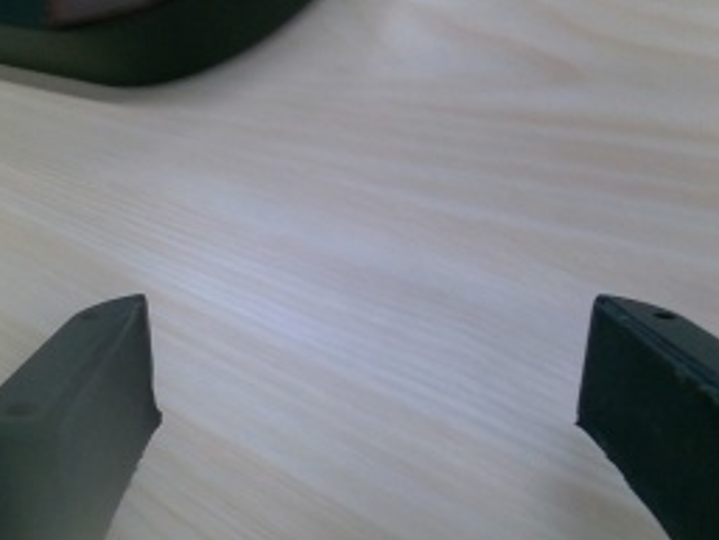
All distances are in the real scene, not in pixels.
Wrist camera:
Next, the distance between pixel 443,222 and pixel 432,253.
1.0 cm
Is pixel 323,286 out past 35 cm from the camera?
Options: Yes | No
No
How far off is pixel 356,149 from pixel 323,286?
Options: 12.6 cm | 7.6 cm | 4.6 cm
4.6 cm
